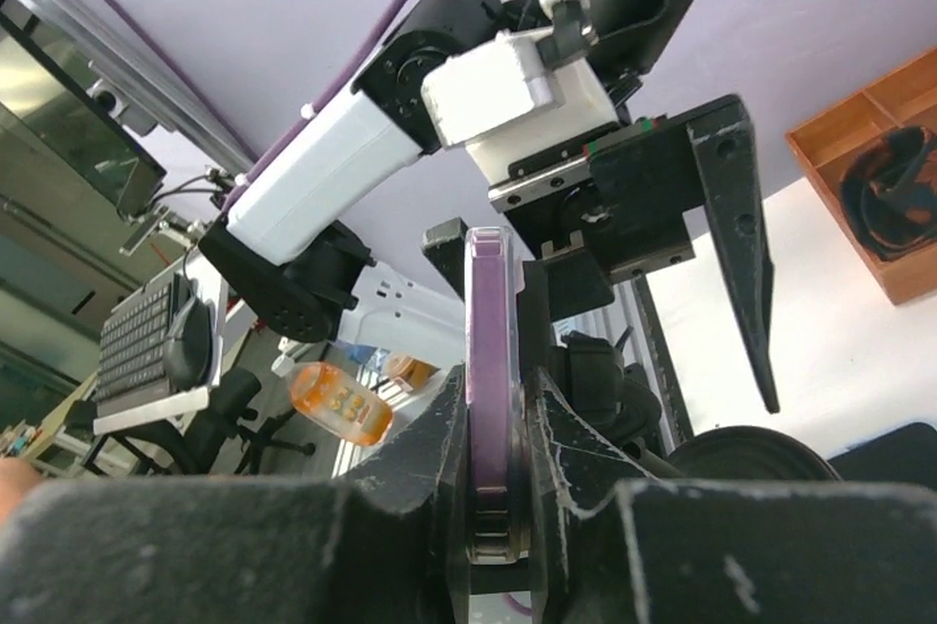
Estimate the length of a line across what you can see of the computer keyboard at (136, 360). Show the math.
True size ~ 16.3 cm
Endpoints: (127, 408), (152, 282)
Size in pixels = sqrt((152 - 127)**2 + (408 - 282)**2) = 128 px
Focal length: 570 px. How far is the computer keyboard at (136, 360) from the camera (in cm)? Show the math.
Distance from the camera = focal length * true size / size in pixels = 570 * 16.3 / 128 = 72.6 cm
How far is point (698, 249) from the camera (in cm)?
71.8
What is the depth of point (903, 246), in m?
0.482
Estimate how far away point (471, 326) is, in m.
0.120
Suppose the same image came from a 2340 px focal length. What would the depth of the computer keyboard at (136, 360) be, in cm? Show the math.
Distance from the camera = focal length * true size / size in pixels = 2340 * 16.3 / 128 = 298.0 cm
